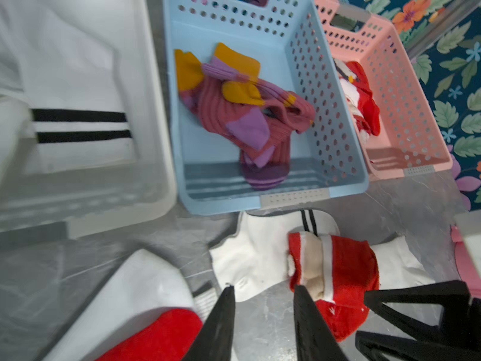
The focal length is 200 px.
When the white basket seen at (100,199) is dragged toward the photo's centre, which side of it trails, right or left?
Left

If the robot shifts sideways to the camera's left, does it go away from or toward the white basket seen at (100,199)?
Toward

